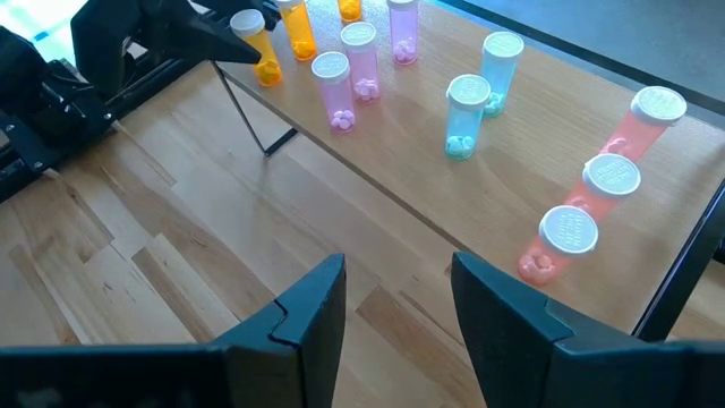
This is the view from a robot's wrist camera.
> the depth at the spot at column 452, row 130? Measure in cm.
Approx. 26.2 cm.
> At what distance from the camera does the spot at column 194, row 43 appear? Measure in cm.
Approx. 28.9 cm.
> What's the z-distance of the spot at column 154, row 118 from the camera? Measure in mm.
Approx. 551 mm.
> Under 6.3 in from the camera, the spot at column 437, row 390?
No.
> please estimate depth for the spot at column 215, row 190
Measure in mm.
Approx. 474 mm.
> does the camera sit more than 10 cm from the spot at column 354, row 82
Yes.
